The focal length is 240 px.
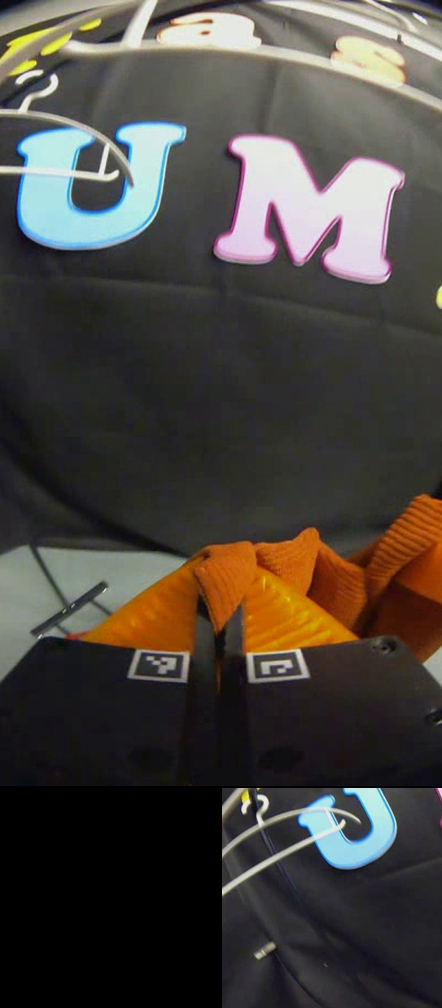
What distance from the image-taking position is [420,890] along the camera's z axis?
0.598m

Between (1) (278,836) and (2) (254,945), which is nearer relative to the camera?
(1) (278,836)

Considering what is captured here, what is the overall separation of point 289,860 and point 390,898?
0.422m

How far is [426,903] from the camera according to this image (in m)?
0.601

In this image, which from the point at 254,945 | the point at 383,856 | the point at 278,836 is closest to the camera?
the point at 383,856

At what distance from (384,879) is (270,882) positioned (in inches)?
21.06

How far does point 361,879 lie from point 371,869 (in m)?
0.051

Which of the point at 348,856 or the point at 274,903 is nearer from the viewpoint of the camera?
the point at 348,856

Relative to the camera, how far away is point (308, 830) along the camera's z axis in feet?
2.511

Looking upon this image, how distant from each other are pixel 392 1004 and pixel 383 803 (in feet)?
2.878

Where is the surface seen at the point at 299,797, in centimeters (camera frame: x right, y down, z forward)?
(-16.0, -38.7, 75.9)

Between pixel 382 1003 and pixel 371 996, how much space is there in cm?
6.0

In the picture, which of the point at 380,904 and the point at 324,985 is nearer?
the point at 380,904

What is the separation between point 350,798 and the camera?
63.9cm

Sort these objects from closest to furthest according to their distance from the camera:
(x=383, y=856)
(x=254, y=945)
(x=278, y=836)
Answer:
(x=383, y=856) → (x=278, y=836) → (x=254, y=945)

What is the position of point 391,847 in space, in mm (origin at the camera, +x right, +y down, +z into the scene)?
(144, -151, 607)

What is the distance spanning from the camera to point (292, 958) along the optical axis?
105.0 centimetres

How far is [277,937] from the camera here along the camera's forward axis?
106.2cm

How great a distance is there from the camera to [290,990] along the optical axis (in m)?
1.149

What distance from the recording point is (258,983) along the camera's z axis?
47.77 inches

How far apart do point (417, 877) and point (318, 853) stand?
341mm

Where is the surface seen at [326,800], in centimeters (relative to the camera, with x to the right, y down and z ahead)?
(-5.7, -33.5, 68.8)

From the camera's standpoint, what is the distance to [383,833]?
1.976 feet
